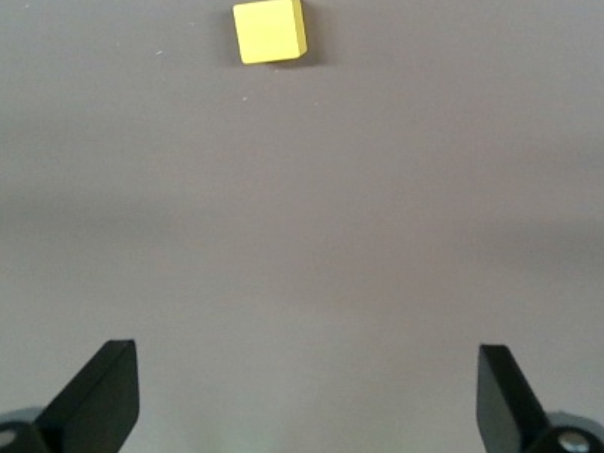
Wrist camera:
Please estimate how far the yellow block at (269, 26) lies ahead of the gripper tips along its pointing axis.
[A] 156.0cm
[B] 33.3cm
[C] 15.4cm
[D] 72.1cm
B

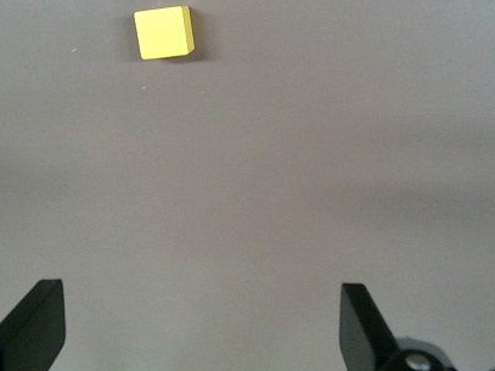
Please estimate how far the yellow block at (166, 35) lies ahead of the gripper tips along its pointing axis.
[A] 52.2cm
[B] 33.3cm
B

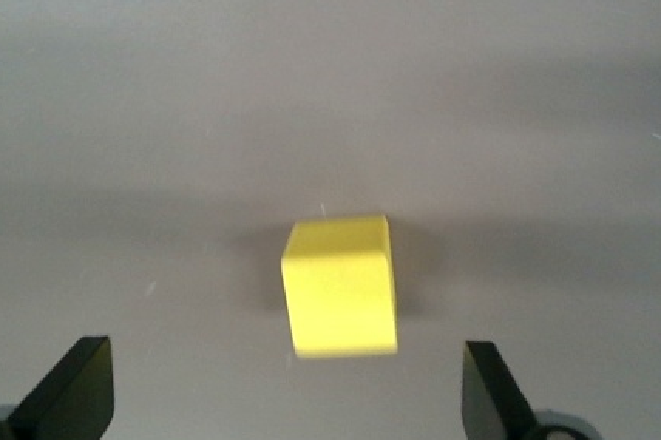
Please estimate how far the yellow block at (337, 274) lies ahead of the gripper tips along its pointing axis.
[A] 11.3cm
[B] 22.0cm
A

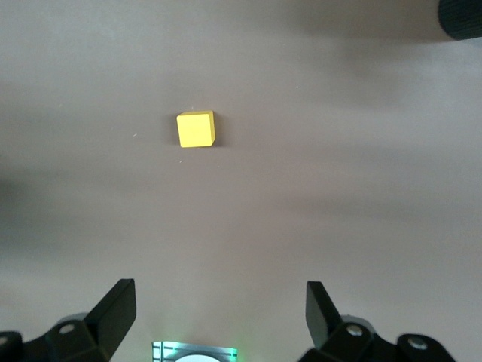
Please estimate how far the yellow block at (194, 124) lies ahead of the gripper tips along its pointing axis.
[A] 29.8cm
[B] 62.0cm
A

